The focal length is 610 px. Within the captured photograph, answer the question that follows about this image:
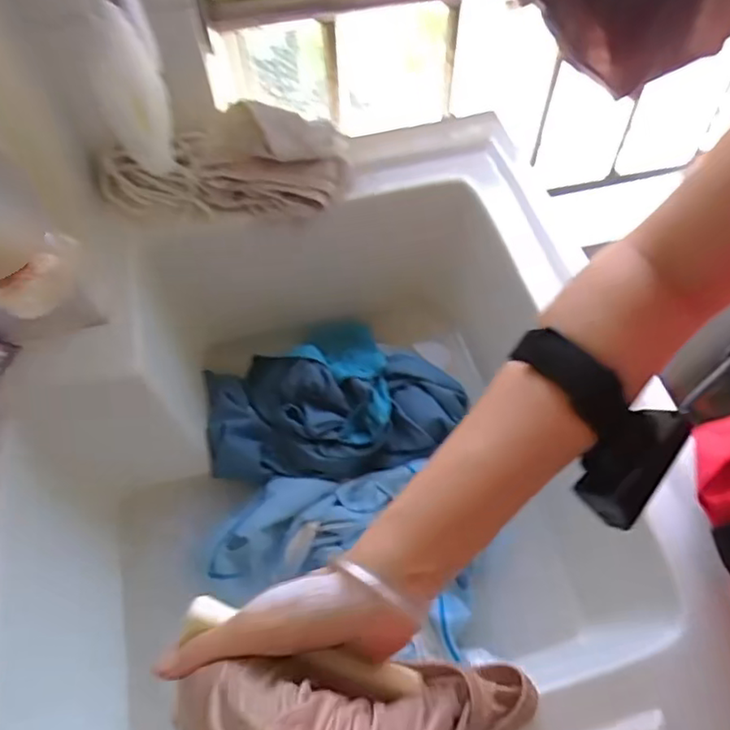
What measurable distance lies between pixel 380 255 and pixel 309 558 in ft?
1.076

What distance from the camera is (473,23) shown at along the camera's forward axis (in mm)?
649

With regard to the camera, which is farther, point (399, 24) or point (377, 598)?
point (399, 24)

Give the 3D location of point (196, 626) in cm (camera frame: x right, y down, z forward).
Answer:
(-8.3, 12.9, 30.4)

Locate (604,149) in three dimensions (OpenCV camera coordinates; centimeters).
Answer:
(34.0, -30.6, 86.5)

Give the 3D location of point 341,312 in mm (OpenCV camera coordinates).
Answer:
(-28, -61, 718)

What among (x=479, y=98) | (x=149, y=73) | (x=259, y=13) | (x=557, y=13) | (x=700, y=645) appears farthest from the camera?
(x=479, y=98)

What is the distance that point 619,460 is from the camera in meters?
0.315

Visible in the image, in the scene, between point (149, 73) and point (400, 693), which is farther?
point (149, 73)

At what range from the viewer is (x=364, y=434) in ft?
1.911

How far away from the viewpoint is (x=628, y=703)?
35.4 centimetres

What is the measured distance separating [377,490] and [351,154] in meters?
0.322

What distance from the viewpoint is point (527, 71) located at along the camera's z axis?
2.349 feet

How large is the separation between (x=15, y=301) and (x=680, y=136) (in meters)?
0.922

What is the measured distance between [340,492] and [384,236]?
0.274 meters

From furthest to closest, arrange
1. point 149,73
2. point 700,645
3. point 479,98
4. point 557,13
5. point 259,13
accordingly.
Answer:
point 479,98, point 557,13, point 259,13, point 149,73, point 700,645

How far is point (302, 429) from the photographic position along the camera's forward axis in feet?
1.921

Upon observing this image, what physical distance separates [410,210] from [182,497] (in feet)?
1.185

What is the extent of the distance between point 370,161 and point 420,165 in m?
0.053

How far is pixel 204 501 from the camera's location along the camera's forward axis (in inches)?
22.55

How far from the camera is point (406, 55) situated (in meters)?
0.669

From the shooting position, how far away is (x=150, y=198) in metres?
0.584

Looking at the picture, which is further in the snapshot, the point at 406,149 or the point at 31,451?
the point at 406,149
